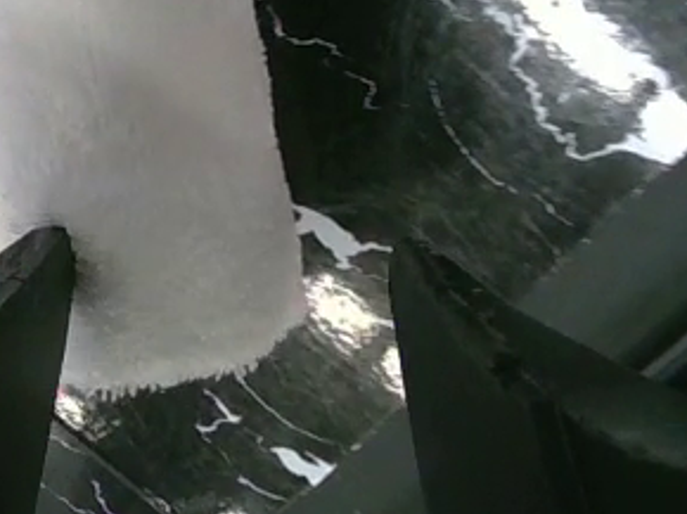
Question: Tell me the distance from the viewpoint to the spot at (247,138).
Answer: Maybe 17.0 centimetres.

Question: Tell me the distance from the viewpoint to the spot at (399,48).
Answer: Maybe 18.0 centimetres.

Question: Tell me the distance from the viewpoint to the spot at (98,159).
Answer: Maybe 16.2 centimetres.

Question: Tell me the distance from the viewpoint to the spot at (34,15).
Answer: Maybe 15.3 centimetres.

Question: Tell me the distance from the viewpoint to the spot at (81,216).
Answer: Maybe 16.5 centimetres.

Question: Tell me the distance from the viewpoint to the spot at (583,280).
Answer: Maybe 20.0 centimetres.

